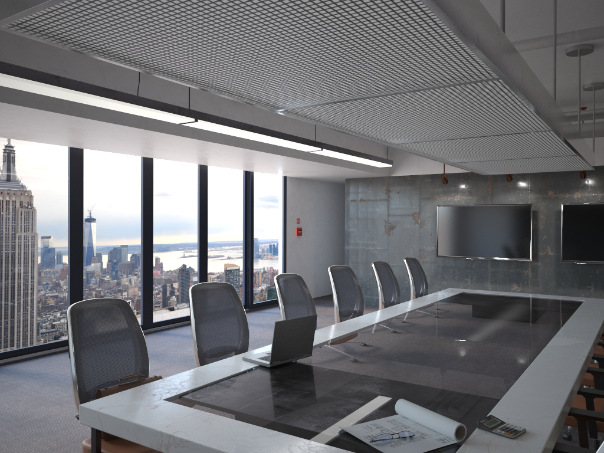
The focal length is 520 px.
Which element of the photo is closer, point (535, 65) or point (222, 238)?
point (535, 65)

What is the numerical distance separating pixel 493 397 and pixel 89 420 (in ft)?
6.38

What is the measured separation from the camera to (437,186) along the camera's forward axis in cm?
965

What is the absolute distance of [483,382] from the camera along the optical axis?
2.84 m

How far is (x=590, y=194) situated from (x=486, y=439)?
743cm

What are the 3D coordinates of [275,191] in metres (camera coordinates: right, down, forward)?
(-0.52, -0.67, 10.21)

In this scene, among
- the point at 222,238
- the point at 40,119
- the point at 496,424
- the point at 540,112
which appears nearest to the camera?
the point at 496,424

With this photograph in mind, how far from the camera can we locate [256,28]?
1.90m

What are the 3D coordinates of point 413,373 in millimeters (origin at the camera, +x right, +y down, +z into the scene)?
(645, 845, 3017)

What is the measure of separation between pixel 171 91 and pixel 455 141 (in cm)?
296

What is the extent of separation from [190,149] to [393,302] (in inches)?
123

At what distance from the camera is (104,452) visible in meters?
2.61

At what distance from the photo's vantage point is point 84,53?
2.12 metres

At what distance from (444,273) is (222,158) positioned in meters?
4.69

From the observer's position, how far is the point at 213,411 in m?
2.39

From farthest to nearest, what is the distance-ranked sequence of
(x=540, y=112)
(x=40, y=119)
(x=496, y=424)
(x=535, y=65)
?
(x=535, y=65), (x=40, y=119), (x=540, y=112), (x=496, y=424)

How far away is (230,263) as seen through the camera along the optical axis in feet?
30.3

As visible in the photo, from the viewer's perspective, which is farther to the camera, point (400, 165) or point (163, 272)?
point (400, 165)

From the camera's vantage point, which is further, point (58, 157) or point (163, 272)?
point (163, 272)

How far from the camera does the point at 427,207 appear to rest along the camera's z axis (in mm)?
9765

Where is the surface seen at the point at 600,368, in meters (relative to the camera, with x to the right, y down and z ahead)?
(1.99, 0.95, 3.50)

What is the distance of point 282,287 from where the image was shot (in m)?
4.44

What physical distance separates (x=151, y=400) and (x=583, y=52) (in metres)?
5.09
